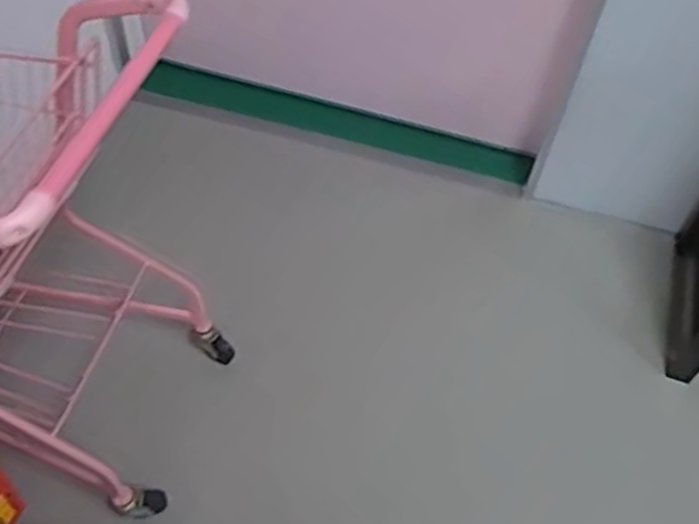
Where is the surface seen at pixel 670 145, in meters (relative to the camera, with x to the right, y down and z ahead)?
(0.756, -0.277, 1.796)

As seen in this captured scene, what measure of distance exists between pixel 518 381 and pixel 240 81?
1.139 meters

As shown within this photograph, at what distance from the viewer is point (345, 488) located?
70.39 inches

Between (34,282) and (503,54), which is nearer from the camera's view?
(34,282)

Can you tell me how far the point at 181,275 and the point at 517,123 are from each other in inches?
42.62

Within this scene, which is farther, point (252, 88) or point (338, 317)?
point (252, 88)

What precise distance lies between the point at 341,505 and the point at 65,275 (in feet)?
2.683

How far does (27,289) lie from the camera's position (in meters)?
1.521

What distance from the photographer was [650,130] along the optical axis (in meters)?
1.789

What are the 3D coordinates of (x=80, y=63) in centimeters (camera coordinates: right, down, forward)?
(-39.1, -28.8, 106.6)

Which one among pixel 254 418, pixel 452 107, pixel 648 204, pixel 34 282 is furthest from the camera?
pixel 452 107

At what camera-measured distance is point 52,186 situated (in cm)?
76.9

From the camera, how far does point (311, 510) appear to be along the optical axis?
1762 millimetres

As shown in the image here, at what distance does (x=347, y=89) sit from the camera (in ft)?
7.214

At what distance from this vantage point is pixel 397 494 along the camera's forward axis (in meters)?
1.783

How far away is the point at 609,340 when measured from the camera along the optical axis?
1.843 metres

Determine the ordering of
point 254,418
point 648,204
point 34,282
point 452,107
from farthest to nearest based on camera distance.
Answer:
point 452,107 > point 648,204 > point 254,418 > point 34,282

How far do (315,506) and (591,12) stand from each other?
1.274 metres

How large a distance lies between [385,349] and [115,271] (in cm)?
66.7

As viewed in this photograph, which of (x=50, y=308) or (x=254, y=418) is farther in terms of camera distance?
(x=254, y=418)

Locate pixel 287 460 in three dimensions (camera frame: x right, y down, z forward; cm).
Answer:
(-14.6, 46.1, 176.8)

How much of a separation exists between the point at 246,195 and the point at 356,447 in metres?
0.655

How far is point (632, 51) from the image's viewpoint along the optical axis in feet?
5.396
